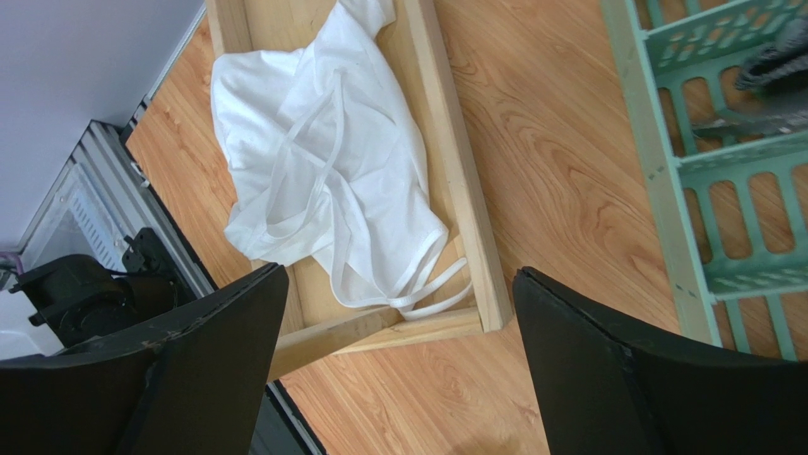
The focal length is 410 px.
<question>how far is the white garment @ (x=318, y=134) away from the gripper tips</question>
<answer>It measures 306 mm.</answer>
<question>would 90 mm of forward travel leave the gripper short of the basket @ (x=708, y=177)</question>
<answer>yes</answer>
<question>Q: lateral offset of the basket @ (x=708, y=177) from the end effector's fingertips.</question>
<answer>Close to 231 mm right.</answer>
